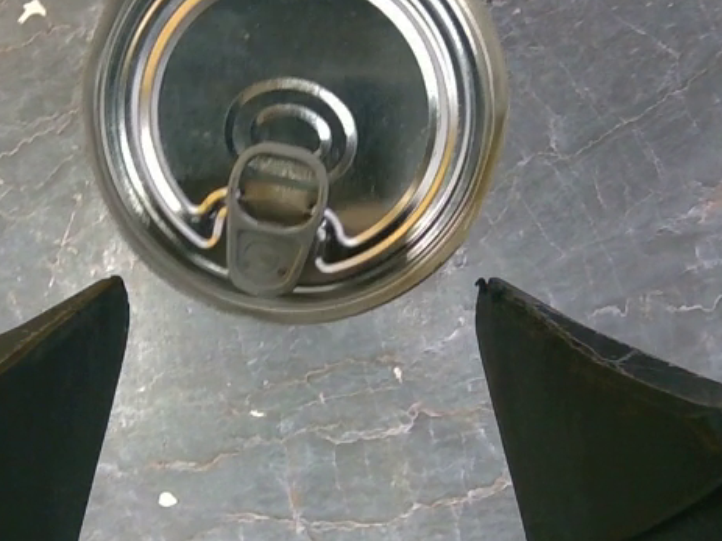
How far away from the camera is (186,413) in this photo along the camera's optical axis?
24.8 centimetres

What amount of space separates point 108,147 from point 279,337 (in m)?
0.137

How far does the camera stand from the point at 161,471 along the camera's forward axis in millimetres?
253

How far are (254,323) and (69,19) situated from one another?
5.33 inches

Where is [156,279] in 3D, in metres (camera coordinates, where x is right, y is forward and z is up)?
(-0.081, 0.235, -0.004)

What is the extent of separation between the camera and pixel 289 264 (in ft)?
0.414

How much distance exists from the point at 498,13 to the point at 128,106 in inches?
6.17

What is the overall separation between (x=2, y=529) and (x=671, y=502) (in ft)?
0.297

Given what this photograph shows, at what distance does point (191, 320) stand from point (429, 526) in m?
0.133

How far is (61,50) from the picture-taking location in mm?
214

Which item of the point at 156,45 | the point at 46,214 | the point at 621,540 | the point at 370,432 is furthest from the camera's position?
the point at 370,432

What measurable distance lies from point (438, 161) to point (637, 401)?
5.8cm

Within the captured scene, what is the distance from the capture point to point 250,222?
0.124 m

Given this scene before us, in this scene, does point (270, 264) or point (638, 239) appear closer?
point (270, 264)

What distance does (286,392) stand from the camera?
249 millimetres

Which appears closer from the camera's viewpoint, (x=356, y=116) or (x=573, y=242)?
(x=356, y=116)

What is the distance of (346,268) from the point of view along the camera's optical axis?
12.8 cm

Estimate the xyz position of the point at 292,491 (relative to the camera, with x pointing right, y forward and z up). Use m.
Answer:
(-0.029, 0.259, -0.092)

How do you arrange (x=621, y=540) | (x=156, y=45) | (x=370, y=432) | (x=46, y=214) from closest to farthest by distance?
1. (x=621, y=540)
2. (x=156, y=45)
3. (x=46, y=214)
4. (x=370, y=432)

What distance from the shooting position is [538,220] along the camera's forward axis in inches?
9.47

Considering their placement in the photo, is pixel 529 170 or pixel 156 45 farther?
pixel 529 170

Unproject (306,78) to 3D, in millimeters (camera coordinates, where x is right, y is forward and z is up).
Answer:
(-11, 117, 38)

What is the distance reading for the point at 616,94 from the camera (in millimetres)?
232
